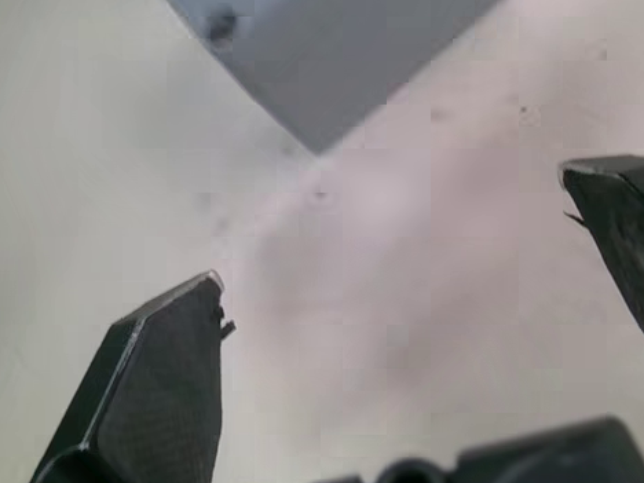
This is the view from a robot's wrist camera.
From where the picture was taken, the spot at (413, 95) is about 0.135 m away.
Out of the spot at (108, 369) and the spot at (530, 90), the one further from the camera is the spot at (530, 90).
The spot at (260, 368) sits 0.124 m from the camera.
The spot at (446, 98) appears at a camera distance of 0.133 m.
The camera is separated from the spot at (259, 435) by 0.119 m.
The picture puts the spot at (628, 48) at a depth of 0.125 m.
Taking depth into account, the spot at (108, 369) and the spot at (530, 90) are 0.110 m apart.
